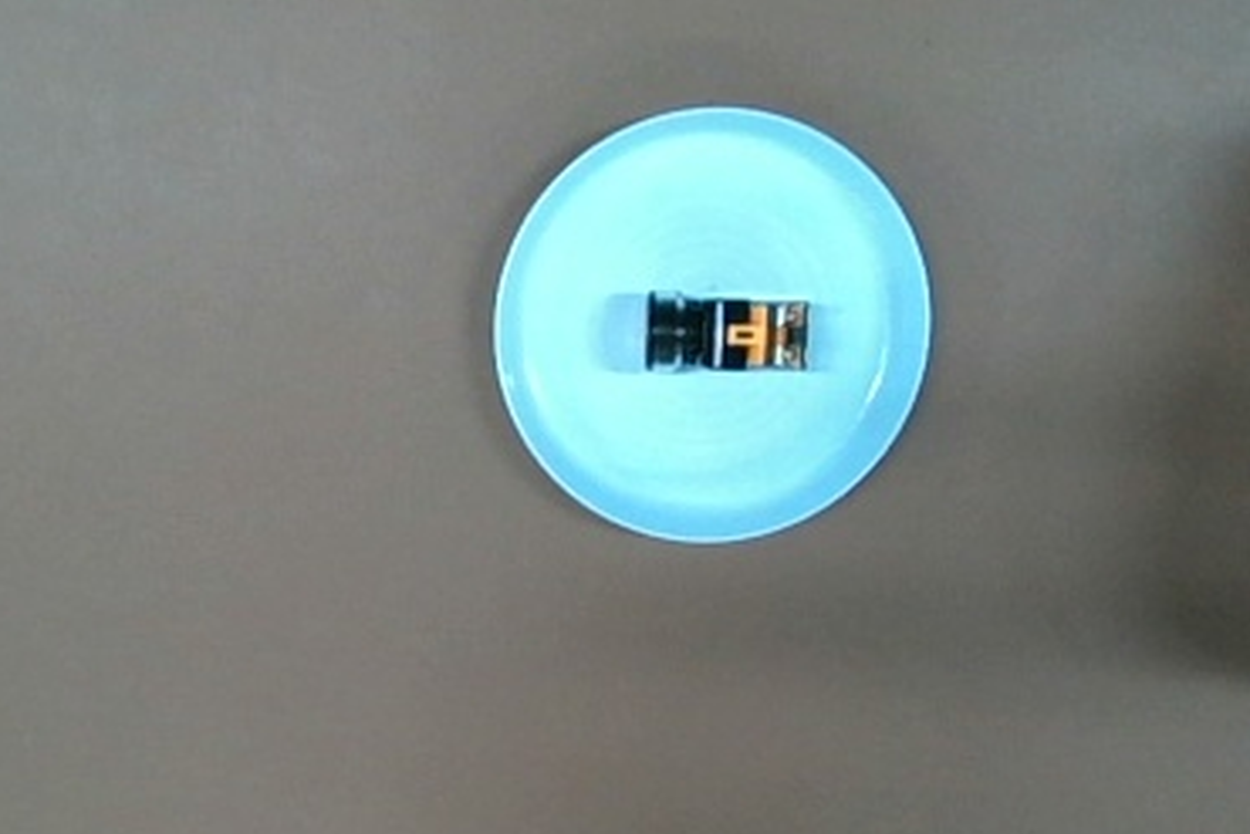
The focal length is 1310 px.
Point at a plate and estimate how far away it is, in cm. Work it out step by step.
Location: (569, 427)
Endpoints: (494, 325), (930, 325)
Apparent span = 930 - 494 = 436 px
Actual span ≈ 18.7 cm
Distance from the camera = focal length × actual span / apparent span = 1310 × 18.7 / 436 = 56.2 cm
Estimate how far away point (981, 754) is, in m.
0.62
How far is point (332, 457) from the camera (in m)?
0.60
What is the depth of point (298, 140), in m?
0.57
